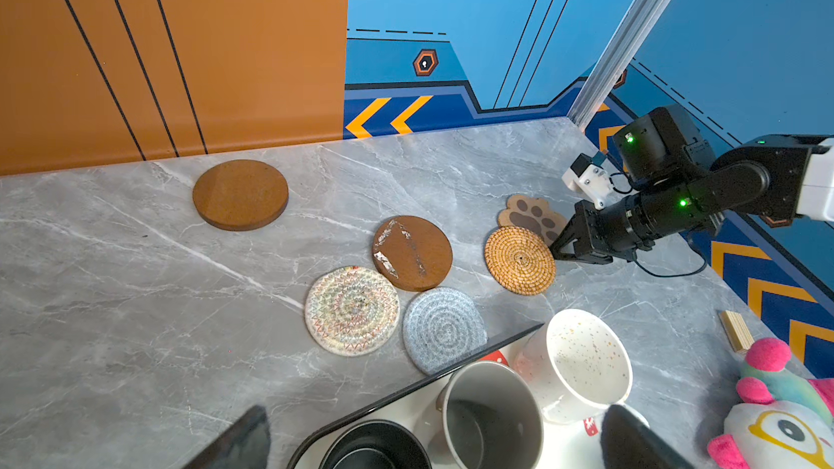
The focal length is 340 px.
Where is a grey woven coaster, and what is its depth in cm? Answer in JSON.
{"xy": [443, 325], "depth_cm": 40.7}
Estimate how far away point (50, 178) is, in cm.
39.4
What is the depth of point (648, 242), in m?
0.397
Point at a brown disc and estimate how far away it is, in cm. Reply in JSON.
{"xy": [239, 194], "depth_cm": 43.4}
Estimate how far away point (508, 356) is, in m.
0.404
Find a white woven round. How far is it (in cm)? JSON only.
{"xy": [353, 298], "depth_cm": 39.8}
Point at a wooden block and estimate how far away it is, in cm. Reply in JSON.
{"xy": [737, 330], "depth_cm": 51.7}
